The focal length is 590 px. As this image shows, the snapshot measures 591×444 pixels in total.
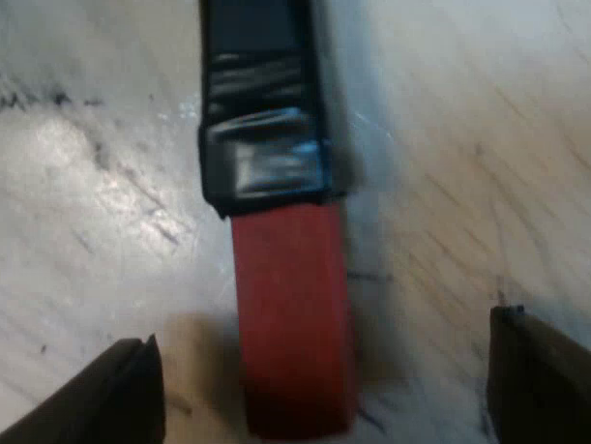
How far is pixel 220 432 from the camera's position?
0.470ft

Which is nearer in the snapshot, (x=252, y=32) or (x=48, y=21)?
(x=252, y=32)

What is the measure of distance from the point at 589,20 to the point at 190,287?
106 mm

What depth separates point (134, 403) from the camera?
0.335 feet

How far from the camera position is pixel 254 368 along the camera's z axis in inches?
4.51

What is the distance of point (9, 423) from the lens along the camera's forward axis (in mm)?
150

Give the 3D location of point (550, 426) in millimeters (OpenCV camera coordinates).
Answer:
(37, 30, 86)

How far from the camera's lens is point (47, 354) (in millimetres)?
147

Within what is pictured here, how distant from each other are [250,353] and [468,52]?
0.260 ft

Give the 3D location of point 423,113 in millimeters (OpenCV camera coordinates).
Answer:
(28, -24, 131)

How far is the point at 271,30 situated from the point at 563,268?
8.1cm

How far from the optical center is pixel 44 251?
14.4cm

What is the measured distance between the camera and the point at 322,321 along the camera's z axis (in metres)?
0.11

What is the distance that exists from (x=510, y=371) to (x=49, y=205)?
0.356 feet

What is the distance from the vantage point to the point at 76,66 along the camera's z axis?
0.14 metres

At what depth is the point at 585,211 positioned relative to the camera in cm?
12.9

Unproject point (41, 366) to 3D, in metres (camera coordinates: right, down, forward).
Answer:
(-0.062, 0.035, 0.147)

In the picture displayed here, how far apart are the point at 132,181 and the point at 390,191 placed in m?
0.06

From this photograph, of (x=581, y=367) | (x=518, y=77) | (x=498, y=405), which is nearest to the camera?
(x=581, y=367)

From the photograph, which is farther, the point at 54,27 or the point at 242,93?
the point at 54,27

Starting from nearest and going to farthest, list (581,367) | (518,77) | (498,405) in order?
(581,367), (498,405), (518,77)

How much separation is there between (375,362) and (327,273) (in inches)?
1.45

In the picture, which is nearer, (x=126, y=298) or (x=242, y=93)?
(x=242, y=93)
